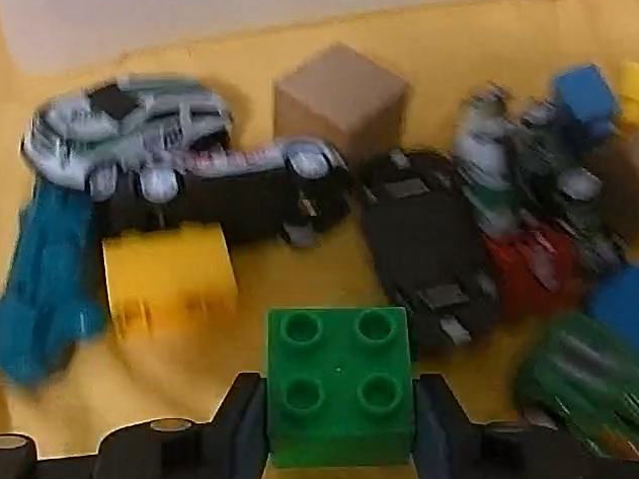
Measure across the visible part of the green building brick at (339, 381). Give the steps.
Actual span ≈ 3.2 cm
Opposite edges: (338, 308), (342, 467)
Span in the image = √((342 - 338)² + (467 - 308)²) = 159 px
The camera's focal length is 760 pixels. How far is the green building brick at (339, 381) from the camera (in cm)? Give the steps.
Depth = focal length · actual span / span in the image = 760 · 3.2 / 159 = 15.3 cm
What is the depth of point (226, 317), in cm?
18.7
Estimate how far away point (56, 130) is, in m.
0.184
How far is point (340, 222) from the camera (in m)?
0.210
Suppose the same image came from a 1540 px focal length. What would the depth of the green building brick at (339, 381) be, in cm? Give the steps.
Depth = focal length · actual span / span in the image = 1540 · 3.2 / 159 = 31.0 cm
